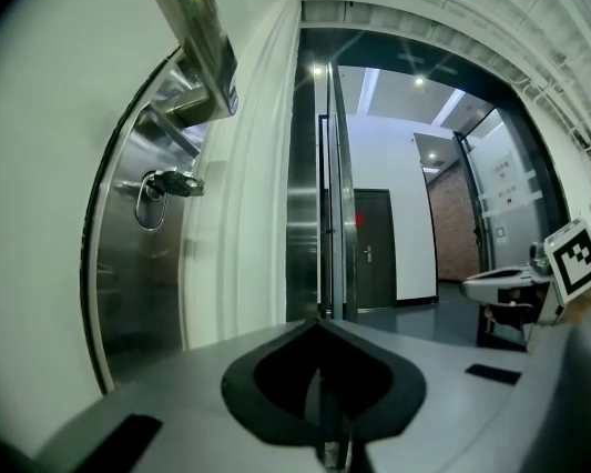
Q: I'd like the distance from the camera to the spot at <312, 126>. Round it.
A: 0.5 meters
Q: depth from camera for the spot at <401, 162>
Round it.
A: 3.3 meters
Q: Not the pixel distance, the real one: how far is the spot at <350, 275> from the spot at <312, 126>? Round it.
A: 0.5 meters
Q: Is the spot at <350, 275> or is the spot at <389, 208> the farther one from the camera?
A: the spot at <389, 208>
